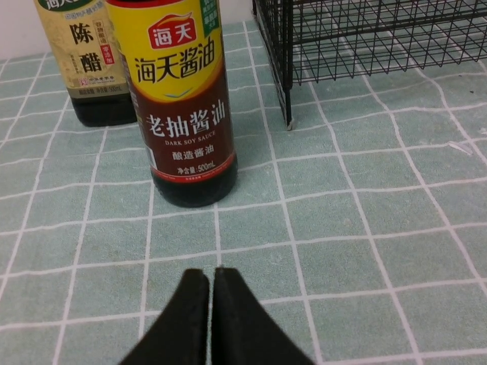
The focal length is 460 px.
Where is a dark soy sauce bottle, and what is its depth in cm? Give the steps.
Position in the image: (182, 102)
Edges: (134, 105), (228, 95)
Span in the image = √((228 - 134)² + (105 - 95)²) = 95 px
Physical span ≈ 5.9 cm
Distance = focal length · physical span / span in the image = 460 · 5.9 / 95 = 28.6 cm
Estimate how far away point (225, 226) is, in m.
0.313
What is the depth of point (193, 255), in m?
0.297
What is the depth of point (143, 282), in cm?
28.7
